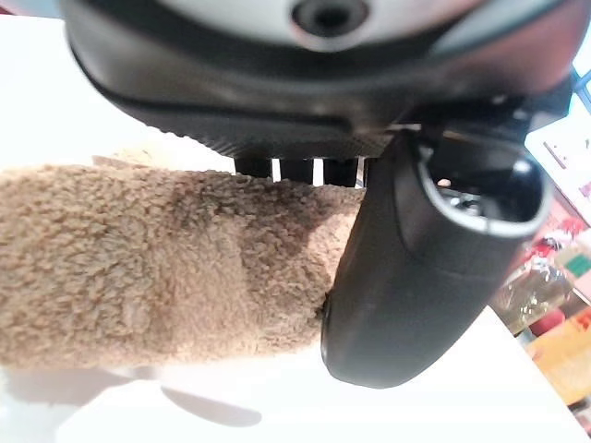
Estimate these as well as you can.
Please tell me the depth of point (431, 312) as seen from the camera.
About 6.4 centimetres.
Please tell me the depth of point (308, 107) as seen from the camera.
About 5.4 centimetres.
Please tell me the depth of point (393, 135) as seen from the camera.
About 6.2 centimetres.
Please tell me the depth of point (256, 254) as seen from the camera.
About 8.6 centimetres.
